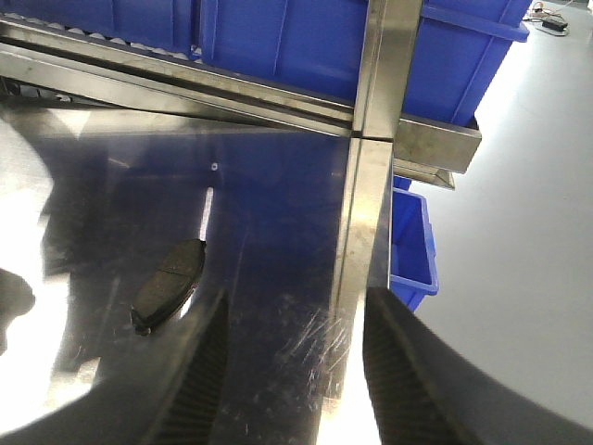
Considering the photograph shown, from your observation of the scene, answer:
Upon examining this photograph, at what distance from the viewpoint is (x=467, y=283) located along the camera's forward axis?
59.75 inches

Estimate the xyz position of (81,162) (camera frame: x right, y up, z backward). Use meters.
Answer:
(-0.270, 0.057, -0.579)

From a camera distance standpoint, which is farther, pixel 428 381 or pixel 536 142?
pixel 536 142

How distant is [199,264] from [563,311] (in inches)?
54.50

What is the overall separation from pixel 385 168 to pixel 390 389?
51.6cm

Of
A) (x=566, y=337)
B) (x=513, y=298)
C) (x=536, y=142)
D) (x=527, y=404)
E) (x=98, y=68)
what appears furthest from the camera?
(x=536, y=142)

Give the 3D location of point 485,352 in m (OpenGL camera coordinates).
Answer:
(0.538, -0.413, -1.314)

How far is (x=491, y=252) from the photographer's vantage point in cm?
163.1

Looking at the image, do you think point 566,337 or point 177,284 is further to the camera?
point 566,337

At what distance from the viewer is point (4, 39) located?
0.72 metres

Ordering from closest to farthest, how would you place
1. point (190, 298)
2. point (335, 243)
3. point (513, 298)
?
point (190, 298) → point (335, 243) → point (513, 298)

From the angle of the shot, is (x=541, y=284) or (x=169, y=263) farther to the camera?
(x=541, y=284)

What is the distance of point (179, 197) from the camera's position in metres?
0.53

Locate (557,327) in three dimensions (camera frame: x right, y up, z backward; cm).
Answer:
(78.4, -36.0, -138.6)

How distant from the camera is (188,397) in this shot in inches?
3.09

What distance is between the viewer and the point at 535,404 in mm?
70

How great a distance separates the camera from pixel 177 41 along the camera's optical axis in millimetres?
768

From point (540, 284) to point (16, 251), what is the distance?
153.2 centimetres

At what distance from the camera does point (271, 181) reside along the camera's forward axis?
56.9 centimetres

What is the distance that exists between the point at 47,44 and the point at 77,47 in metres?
0.05

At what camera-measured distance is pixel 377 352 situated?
0.356 ft

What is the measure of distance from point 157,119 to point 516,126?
2.16 meters

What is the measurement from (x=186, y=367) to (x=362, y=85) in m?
0.59
